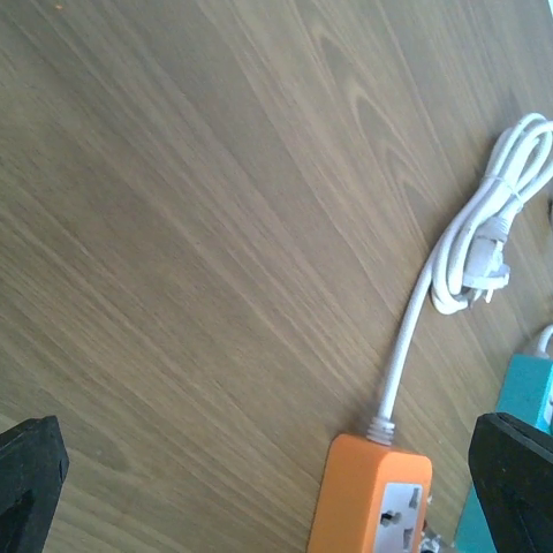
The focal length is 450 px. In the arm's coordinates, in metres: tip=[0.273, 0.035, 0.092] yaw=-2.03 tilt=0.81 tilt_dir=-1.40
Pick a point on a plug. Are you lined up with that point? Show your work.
Plug: at (373, 495)
Going straight down, the gripper lands at: (112, 379)
Gap right in the picture ≈ 0.111 m
Gap up in the picture ≈ -0.066 m
Picture right, in the arm's axes = (cos(yaw), sin(yaw)) = (cos(-2.03), sin(-2.03)) = (-0.443, -0.896)
Picture up, in the arm's axes = (-sin(yaw), cos(yaw)) = (0.896, -0.443)
Move = gap right · picture right + gap up · picture up = 0.111 · (-0.443, -0.896) + (-0.066) · (0.896, -0.443) = (-0.108, -0.070) m
Target = tip + move = (0.273, 0.035) + (-0.108, -0.070) = (0.165, -0.035) m
Length of the move = √((-0.108)² + (-0.070)²) = 0.129 m
Lined up (within 0.02 m)? 0.129 ≥ 0.02, so no
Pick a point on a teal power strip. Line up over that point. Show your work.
Teal power strip: at (535, 379)
Going straight down, the gripper lands at: (112, 379)
Gap right in the picture ≈ 0.316 m
Gap up in the picture ≈ -0.043 m
Picture right, in the arm's axes = (cos(yaw), sin(yaw)) = (cos(-2.03), sin(-2.03)) = (-0.443, -0.896)
Picture up, in the arm's axes = (-sin(yaw), cos(yaw)) = (0.896, -0.443)
Move = gap right · picture right + gap up · picture up = 0.316 · (-0.443, -0.896) + (-0.043) · (0.896, -0.443) = (-0.179, -0.264) m
Target = tip + move = (0.273, 0.035) + (-0.179, -0.264) = (0.094, -0.229) m
Length of the move = √((-0.179)² + (-0.264)²) = 0.319 m
Lined up before the move (within 0.02 m)? 0.319 ≥ 0.02, so no
